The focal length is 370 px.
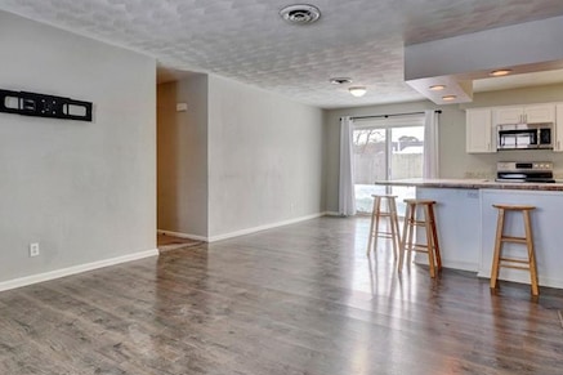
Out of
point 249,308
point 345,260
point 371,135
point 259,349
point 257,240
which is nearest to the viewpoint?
point 259,349

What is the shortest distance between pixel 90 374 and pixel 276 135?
5.70 metres

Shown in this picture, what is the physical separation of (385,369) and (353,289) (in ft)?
4.56

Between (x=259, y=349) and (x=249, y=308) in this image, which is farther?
(x=249, y=308)

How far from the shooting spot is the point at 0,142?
3.22 metres

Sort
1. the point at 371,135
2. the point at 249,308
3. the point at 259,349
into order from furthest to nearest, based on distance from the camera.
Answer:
the point at 371,135 > the point at 249,308 > the point at 259,349

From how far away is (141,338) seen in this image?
2508mm

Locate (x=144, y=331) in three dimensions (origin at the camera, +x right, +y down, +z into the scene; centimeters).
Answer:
(-96, 100, 260)

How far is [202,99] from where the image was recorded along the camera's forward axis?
5.63 m

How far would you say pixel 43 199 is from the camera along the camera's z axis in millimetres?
3583

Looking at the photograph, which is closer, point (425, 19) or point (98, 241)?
point (425, 19)

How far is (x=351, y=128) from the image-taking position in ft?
28.5

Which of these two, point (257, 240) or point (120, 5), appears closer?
point (120, 5)

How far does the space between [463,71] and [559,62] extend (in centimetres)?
80

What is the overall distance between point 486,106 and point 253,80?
4.42 metres

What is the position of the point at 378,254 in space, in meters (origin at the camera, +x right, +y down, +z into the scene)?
(1.25, 0.86, 5.04)

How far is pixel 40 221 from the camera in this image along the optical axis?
3.58 metres

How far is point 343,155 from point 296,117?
1.56 m

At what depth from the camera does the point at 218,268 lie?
4267 millimetres

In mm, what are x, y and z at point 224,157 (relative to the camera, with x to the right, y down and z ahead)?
(-947, -503, 6003)

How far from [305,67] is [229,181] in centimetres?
222

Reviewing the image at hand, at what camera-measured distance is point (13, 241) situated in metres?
3.38

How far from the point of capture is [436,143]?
299 inches
